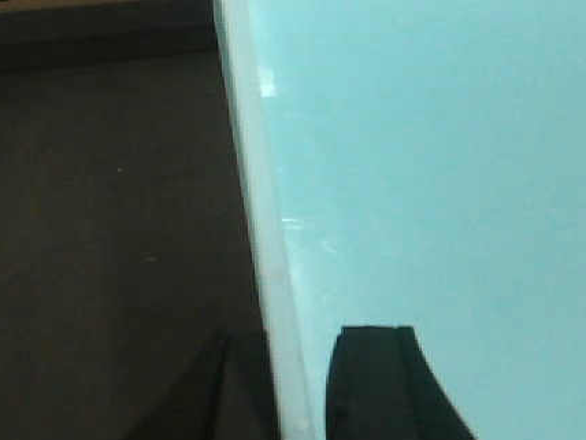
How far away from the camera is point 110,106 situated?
0.761m

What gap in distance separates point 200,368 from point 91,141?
65.8 cm

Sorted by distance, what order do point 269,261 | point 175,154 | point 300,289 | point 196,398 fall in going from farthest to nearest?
point 175,154 > point 300,289 > point 269,261 > point 196,398

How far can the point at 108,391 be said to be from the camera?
1.747 ft

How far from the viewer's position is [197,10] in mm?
760

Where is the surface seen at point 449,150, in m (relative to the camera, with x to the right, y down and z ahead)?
(0.050, -0.022, 0.220)

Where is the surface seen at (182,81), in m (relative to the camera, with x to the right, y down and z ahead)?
(-0.127, -0.160, 0.796)

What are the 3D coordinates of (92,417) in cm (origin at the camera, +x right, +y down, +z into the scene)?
(-14.5, 14.2, 51.9)

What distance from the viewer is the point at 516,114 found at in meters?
0.224

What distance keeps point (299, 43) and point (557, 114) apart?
0.088 m

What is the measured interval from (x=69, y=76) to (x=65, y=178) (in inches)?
6.57

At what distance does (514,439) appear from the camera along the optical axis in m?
0.195

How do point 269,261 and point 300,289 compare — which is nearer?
point 269,261

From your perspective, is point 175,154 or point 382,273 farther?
point 175,154

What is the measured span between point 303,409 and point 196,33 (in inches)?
28.22

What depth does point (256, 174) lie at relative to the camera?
0.450 feet

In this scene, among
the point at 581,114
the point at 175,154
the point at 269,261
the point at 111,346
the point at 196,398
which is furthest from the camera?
the point at 175,154

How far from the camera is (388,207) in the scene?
0.215 metres

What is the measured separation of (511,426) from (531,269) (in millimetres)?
46

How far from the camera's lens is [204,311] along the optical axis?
58.5 centimetres

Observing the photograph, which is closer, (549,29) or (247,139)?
(247,139)

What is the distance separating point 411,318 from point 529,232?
0.153 ft

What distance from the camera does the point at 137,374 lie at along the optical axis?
54.3cm
